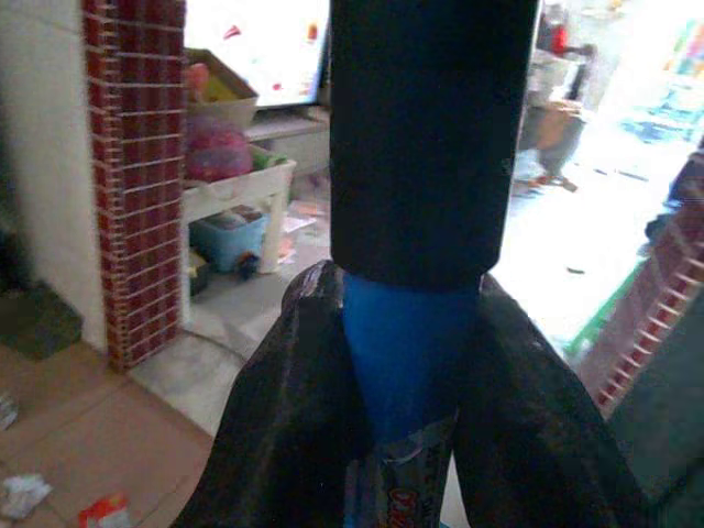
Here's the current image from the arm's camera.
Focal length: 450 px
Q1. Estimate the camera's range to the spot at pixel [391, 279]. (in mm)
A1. 62 mm or so.

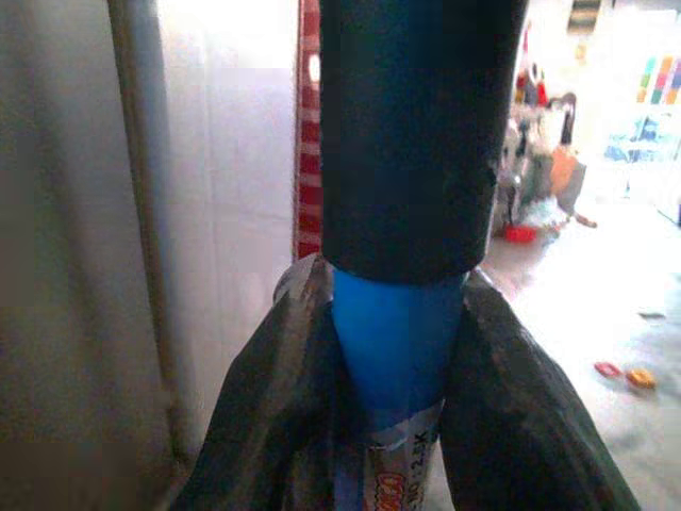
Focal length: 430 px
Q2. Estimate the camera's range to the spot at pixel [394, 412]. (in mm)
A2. 72 mm or so.

